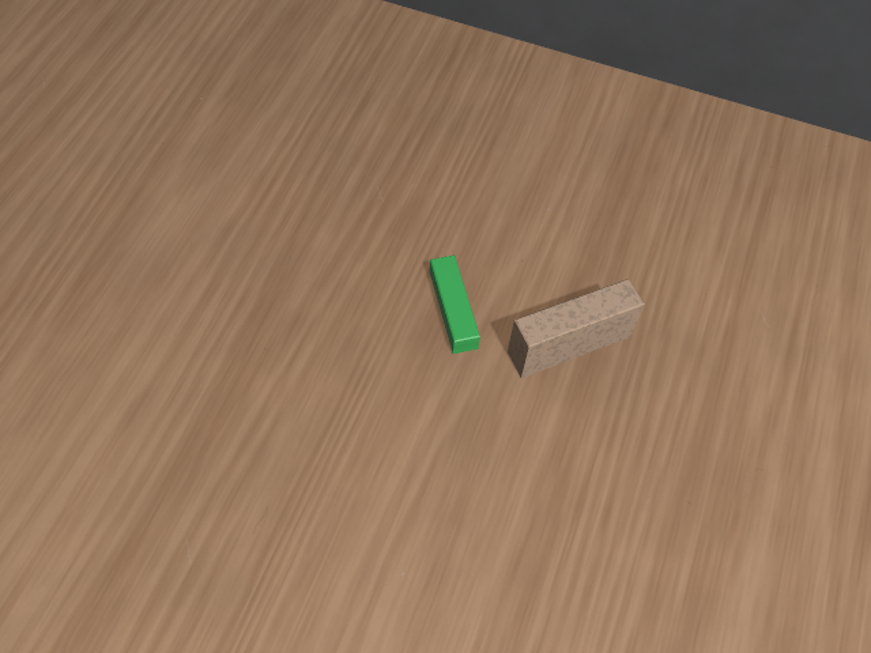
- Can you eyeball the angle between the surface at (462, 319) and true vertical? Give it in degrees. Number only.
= 90
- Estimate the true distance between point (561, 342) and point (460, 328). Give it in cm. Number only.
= 5.7
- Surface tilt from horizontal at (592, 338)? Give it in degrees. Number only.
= 90
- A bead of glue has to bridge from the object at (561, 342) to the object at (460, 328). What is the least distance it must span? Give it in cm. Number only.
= 1.6
